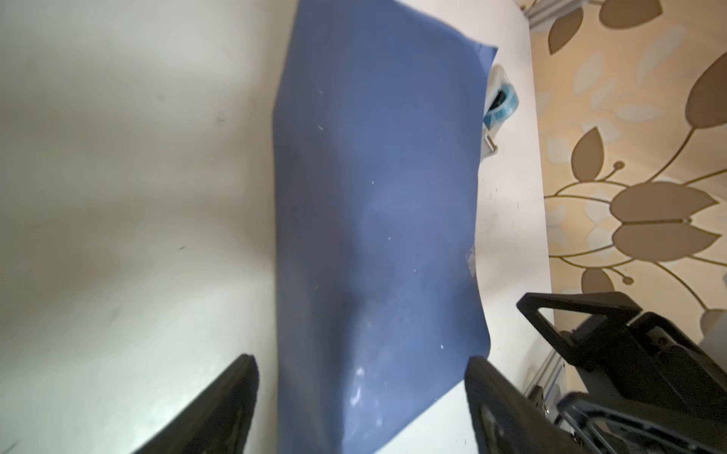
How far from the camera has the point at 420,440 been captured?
0.264 m

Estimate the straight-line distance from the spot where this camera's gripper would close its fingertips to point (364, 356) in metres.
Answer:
0.033

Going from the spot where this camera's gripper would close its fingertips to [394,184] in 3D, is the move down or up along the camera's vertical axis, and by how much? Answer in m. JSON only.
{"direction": "up", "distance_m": 0.072}

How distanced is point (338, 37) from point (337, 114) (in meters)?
0.034

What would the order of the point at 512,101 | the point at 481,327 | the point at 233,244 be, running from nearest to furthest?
1. the point at 233,244
2. the point at 481,327
3. the point at 512,101

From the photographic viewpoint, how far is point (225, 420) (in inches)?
2.90

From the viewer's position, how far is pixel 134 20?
0.130 metres

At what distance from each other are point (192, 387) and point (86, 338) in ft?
0.177

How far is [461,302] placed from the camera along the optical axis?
172 millimetres

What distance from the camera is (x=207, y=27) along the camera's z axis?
0.152m

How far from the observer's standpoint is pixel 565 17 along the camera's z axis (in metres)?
0.578

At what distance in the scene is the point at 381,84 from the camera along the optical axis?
127mm

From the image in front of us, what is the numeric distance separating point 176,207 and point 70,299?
0.056m

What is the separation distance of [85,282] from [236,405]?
0.099 metres

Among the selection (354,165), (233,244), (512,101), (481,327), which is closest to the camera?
(354,165)

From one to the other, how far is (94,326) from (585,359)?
35.0cm

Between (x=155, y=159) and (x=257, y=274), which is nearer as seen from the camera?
(x=155, y=159)

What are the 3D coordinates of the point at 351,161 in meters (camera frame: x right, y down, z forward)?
(-0.005, -0.030, 0.124)

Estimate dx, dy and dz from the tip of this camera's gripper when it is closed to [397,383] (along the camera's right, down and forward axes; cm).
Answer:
(2.0, 2.9, 4.3)

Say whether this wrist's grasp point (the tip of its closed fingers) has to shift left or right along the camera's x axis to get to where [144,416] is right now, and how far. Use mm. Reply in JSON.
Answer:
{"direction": "left", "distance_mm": 108}

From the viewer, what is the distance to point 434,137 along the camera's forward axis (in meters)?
0.150

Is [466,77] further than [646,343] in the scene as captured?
No

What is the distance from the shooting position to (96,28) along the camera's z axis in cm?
12.1

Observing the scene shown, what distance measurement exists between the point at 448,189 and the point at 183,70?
170mm

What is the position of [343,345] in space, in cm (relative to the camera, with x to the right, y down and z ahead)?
(-0.9, 5.5, 12.4)

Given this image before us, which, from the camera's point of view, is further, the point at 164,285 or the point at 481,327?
the point at 481,327

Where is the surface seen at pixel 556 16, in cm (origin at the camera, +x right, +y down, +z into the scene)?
(45.5, -45.9, 58.7)
